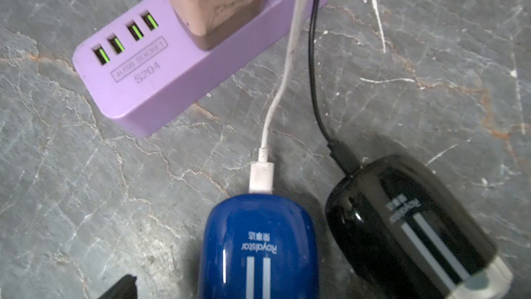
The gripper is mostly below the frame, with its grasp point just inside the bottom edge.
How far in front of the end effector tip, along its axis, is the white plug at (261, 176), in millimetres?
Roughly 44 millimetres.

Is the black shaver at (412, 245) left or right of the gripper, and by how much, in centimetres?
Right: 6.6 centimetres.

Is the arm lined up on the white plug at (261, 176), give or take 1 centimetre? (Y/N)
N.

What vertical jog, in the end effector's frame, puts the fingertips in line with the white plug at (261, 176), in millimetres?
Up: 23 millimetres.

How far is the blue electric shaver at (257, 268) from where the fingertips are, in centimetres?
Roughly 1.0 centimetres.

